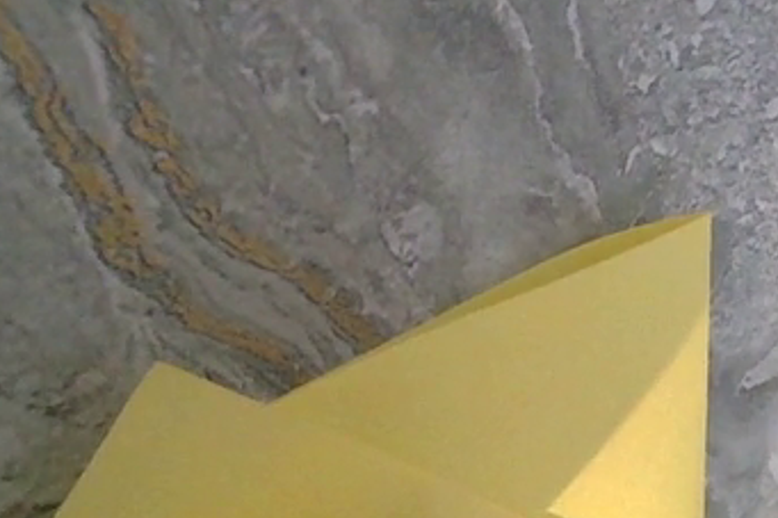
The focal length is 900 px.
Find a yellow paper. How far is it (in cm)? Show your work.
Position in the image: (553, 395)
Opposite edges: (486, 498), (599, 241)
Apparent size = sqrt((599 - 486)^2 + (498 - 241)^2) = 281 px
Actual size ≈ 3.1 cm
Depth = focal length * actual size / apparent size = 900 * 3.1 / 281 = 9.9 cm
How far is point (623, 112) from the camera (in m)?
0.098
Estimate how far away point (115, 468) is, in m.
0.066
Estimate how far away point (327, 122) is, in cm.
7.4
